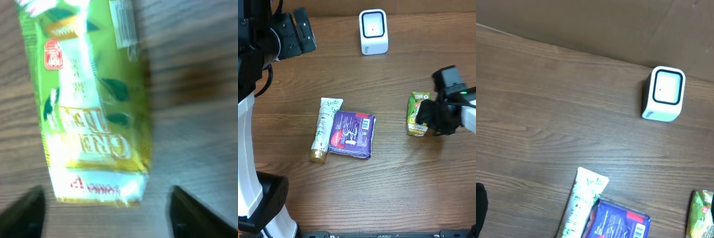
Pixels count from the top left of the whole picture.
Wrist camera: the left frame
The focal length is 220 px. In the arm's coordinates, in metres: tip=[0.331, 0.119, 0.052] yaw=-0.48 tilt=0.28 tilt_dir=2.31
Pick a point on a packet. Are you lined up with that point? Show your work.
Packet: at (88, 99)
Spot straight below the gripper: (116, 172)
Error right in the image ~ -0.014 m
Error up in the image ~ 0.038 m
Image right, in the arm's axes = (cos(yaw), sin(yaw)) = (cos(-0.48), sin(-0.48)) = (0.887, -0.462)
Image up, in the arm's axes = (-sin(yaw), cos(yaw)) = (0.462, 0.887)
Move = error right * image right + error up * image up = -0.014 * (0.887, -0.462) + 0.038 * (0.462, 0.887) = (0.005, 0.040) m
Goal = tip + move = (0.331, 0.119) + (0.005, 0.040) = (0.336, 0.159) m
Distance to move = sqrt(0.005**2 + 0.040**2) = 0.040 m
Lined up (within 0.02 m)? 0.040 >= 0.02, so no
